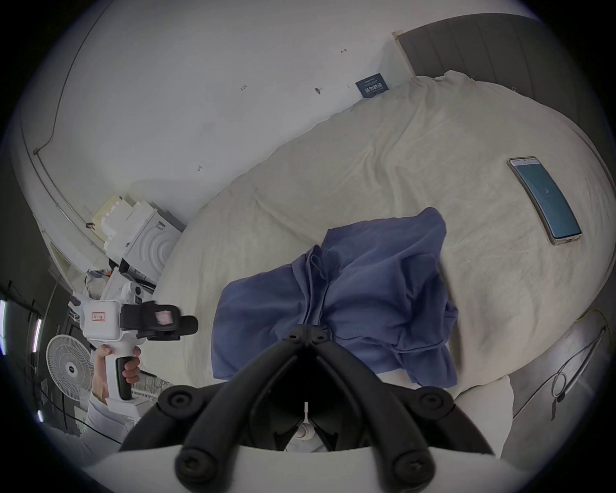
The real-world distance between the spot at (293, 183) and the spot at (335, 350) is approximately 49 cm.
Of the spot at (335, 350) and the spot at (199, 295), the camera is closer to the spot at (335, 350).
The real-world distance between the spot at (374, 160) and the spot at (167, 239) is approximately 165 cm.
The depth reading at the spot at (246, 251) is 42 cm.
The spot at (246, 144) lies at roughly 105 cm from the camera.
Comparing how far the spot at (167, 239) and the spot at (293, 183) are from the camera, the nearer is the spot at (293, 183).
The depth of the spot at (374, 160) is 34 cm.
